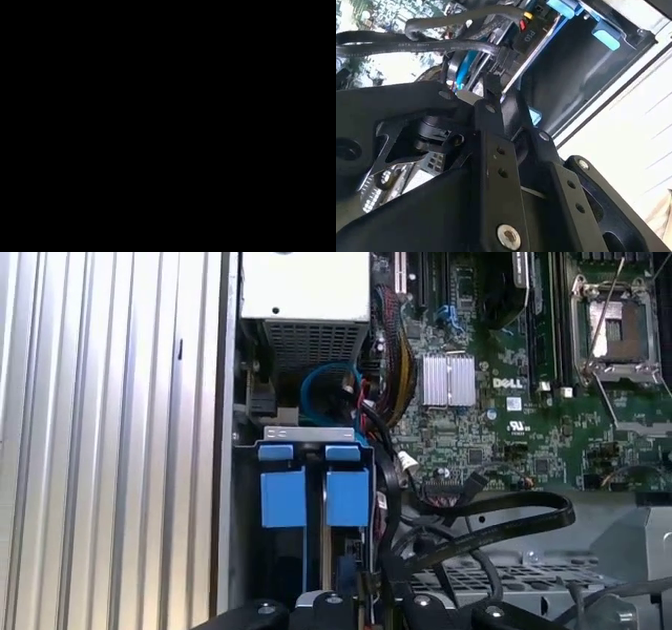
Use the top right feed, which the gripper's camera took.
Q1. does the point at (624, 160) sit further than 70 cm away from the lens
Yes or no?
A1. No.

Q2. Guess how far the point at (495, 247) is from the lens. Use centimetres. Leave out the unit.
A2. 6.2

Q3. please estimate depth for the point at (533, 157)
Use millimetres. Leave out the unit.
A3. 108

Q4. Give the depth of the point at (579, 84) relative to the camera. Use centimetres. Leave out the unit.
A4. 21.7

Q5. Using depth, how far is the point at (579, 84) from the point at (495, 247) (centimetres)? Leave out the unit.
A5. 17.4

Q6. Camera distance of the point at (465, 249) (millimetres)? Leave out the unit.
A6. 67

